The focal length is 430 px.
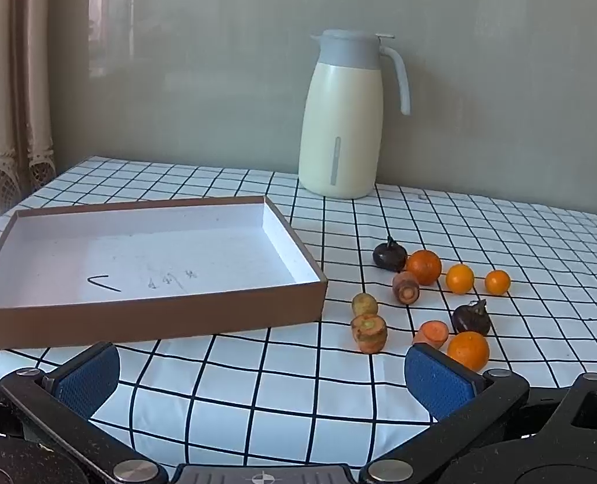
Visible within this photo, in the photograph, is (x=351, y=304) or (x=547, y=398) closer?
(x=547, y=398)

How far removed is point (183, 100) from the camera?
77.3 centimetres

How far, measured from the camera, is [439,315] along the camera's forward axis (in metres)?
0.446

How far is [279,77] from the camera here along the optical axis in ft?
2.454

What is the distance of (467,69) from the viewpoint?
71.8 centimetres

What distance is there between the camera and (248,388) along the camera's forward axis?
331mm

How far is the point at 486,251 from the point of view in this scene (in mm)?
595

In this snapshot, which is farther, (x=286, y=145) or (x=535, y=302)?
(x=286, y=145)

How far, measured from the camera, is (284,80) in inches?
29.52

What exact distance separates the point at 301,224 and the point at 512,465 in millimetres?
559

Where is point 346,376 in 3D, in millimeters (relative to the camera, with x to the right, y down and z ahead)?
(41, 114, 356)

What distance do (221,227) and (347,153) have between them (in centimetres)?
24.3

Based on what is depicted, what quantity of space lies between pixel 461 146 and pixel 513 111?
0.132 meters

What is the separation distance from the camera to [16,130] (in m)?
0.704

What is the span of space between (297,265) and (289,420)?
19.4 cm

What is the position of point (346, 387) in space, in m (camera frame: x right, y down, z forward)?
(0.041, 0.120, 0.344)

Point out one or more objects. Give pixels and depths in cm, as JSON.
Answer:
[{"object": "box", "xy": [148, 270], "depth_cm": 46.1}]

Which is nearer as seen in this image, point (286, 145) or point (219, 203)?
point (219, 203)
